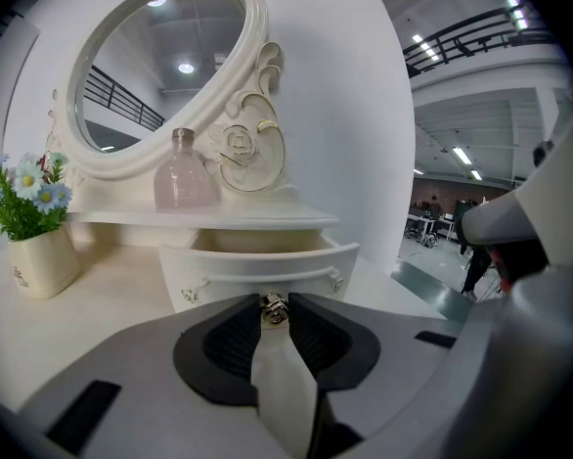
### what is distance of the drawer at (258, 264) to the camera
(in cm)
The camera is 10.4 cm from the drawer at (258, 264).

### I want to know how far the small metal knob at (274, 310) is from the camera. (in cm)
It's roughly 10.2 cm from the lens.

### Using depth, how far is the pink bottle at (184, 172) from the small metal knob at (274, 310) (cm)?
Approximately 18.4 cm.

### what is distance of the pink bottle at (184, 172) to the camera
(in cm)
About 15.2 cm.

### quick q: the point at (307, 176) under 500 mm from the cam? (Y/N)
Y

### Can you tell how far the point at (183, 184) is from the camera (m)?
That's 0.153 m.

